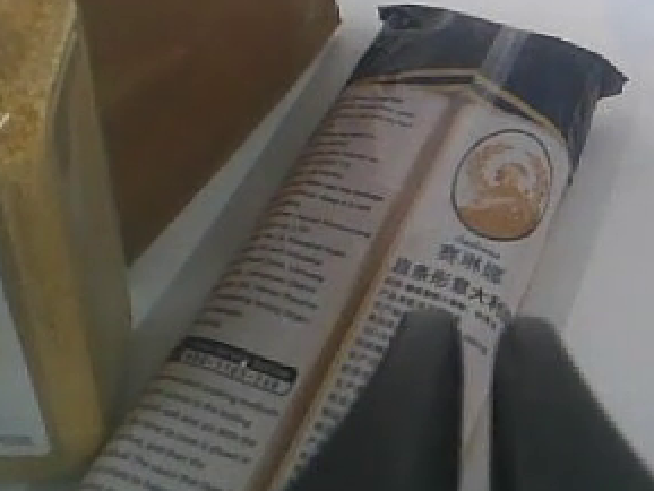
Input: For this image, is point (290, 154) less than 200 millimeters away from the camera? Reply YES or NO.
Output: NO
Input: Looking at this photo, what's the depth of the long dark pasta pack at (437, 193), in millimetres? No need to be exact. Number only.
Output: 347
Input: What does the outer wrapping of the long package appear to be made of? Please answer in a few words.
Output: Thin, flexible plastic film.
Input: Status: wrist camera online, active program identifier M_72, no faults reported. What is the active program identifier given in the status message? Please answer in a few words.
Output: M_72
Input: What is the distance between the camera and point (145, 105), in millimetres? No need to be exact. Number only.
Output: 338
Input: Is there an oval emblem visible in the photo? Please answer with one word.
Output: Yes
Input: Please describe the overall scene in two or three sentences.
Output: A long, pale package with a dark upper end, printed text and an oval emblem lies on a white surface. To its left are a brown, box-like object and a container with yellowish contents or sides. Two dark gripper fingers extend into view from the bottom of the image.
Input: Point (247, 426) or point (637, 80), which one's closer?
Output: point (247, 426)
